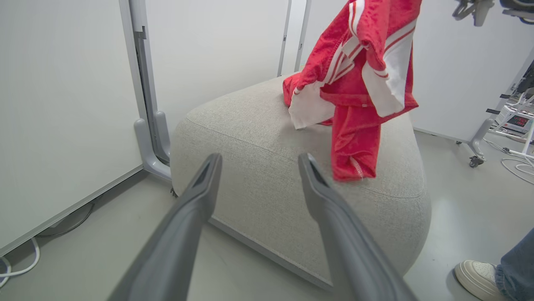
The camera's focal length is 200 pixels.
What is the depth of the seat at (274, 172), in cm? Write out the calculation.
True size: about 53.2 cm
Edge pixels: (171, 141), (430, 221)
Size in the image = sqrt((430 - 171)^2 + (221 - 141)^2) = 271 px
Distance from the camera = focal length * true size / size in the image = 200 * 53.2 / 271 = 39.3 cm
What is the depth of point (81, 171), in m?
0.514
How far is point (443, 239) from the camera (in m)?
0.644
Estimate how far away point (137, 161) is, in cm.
67.3
